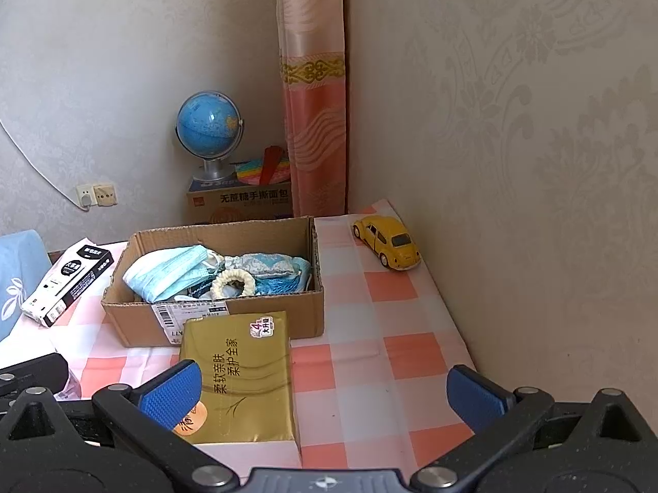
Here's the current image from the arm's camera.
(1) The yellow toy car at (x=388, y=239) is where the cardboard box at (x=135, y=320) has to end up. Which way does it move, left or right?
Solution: Right.
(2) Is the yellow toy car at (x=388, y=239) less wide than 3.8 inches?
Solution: Yep.
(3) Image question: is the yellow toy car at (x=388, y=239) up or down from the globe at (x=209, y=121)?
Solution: Down.
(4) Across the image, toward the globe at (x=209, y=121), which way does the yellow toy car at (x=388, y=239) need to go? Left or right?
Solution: Left.
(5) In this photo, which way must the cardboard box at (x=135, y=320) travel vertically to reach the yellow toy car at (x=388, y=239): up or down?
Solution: Up.
